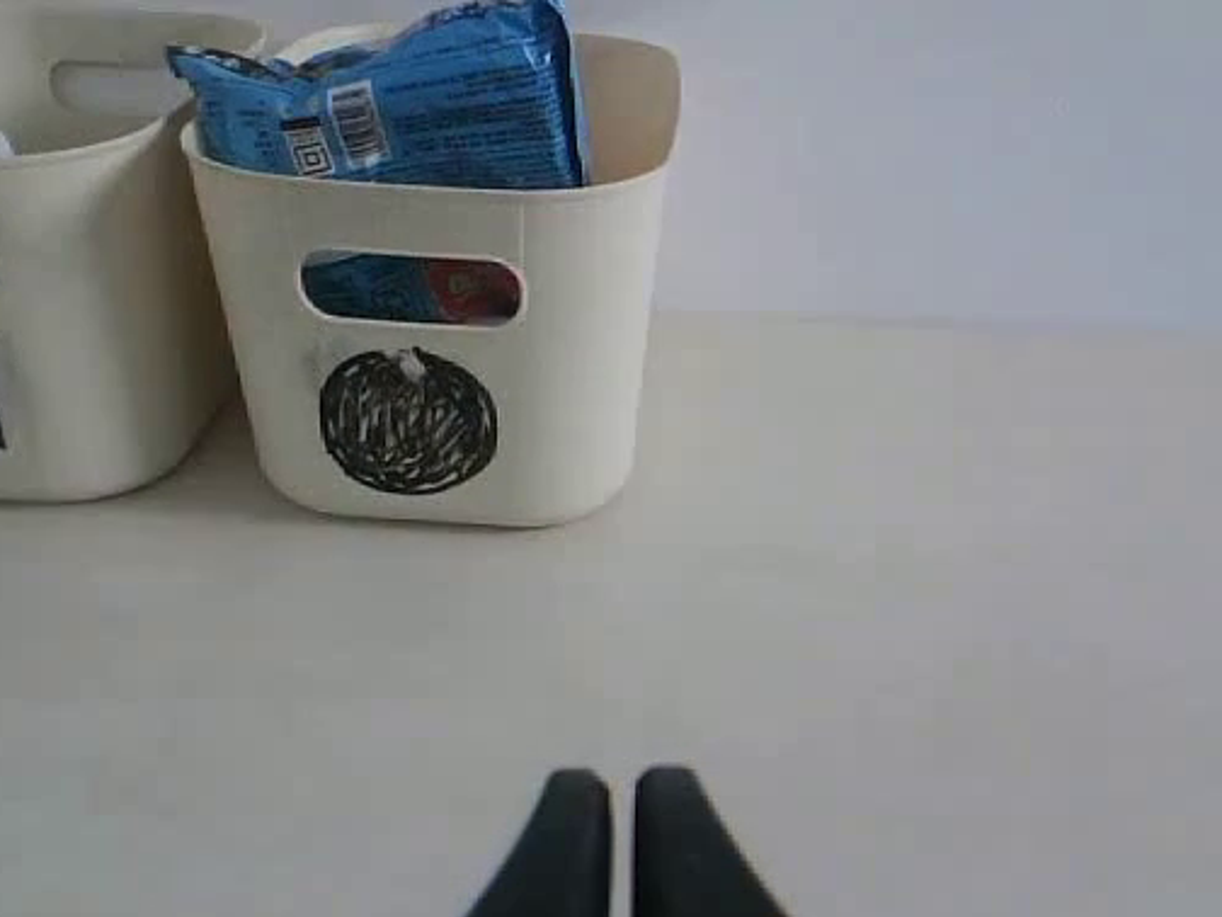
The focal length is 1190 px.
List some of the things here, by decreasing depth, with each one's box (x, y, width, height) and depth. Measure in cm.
1. white plastic bin: [182, 36, 499, 490]; 44.6 cm
2. blue snack bag: [167, 0, 422, 323]; 42.4 cm

